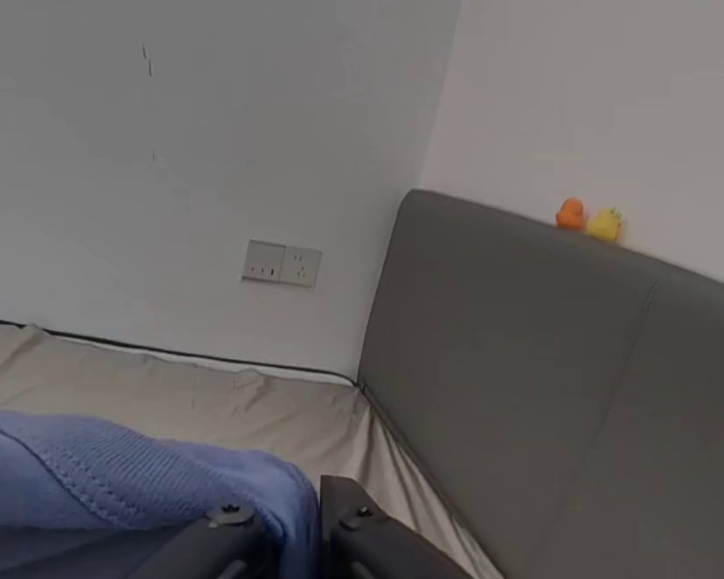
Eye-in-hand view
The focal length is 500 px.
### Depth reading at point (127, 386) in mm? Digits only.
905

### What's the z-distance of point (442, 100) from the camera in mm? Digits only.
1161

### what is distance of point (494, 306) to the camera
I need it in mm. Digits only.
780

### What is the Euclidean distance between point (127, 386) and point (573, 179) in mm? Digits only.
899

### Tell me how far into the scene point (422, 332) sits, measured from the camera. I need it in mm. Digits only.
979

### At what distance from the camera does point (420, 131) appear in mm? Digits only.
1164

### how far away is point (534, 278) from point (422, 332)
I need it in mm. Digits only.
325

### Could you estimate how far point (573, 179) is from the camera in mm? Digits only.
736

